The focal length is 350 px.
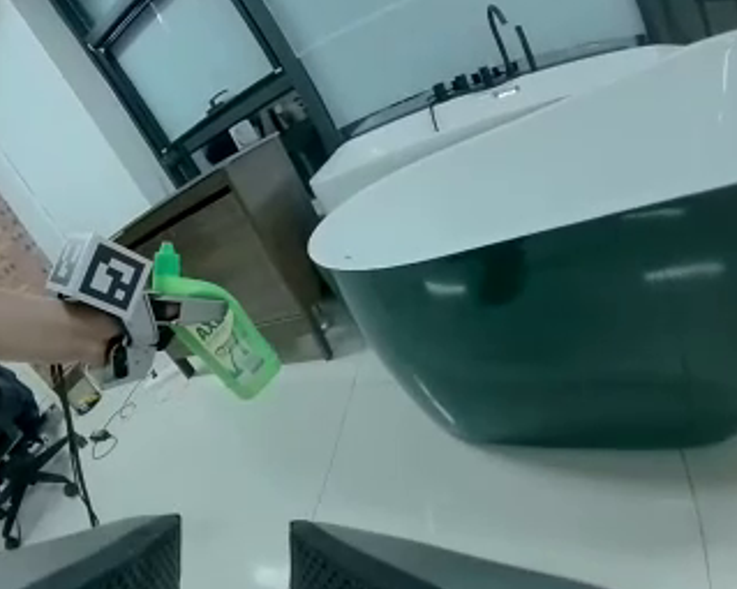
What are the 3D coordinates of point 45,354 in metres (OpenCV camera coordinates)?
(-0.297, 0.048, 0.230)

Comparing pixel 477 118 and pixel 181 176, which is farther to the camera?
pixel 181 176

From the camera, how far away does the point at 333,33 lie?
1.476m

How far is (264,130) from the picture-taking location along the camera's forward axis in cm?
174.6

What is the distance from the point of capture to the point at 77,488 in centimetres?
92.6

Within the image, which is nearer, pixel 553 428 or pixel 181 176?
pixel 553 428

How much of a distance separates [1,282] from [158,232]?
6.349 feet

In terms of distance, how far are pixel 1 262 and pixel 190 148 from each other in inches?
67.33

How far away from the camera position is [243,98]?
1598mm

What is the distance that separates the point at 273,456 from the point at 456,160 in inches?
36.45

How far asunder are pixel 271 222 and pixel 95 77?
1.585 m

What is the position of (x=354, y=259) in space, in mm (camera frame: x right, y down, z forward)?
(-28, -74, 772)

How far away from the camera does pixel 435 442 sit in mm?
826

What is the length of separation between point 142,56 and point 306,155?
42.46 inches

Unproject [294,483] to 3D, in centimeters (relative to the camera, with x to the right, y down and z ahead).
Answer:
(-16.7, 49.0, 81.3)

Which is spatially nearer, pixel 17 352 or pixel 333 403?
pixel 17 352

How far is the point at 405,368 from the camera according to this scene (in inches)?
25.98

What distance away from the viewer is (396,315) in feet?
1.848

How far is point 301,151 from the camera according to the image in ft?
5.908

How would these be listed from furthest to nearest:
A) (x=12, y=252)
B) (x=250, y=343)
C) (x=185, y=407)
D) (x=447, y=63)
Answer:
(x=12, y=252) → (x=447, y=63) → (x=185, y=407) → (x=250, y=343)

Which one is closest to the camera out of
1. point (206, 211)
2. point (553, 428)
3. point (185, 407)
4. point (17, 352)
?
point (17, 352)

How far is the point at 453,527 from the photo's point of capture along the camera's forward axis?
2.067 ft

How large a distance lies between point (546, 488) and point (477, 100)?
137.9 cm
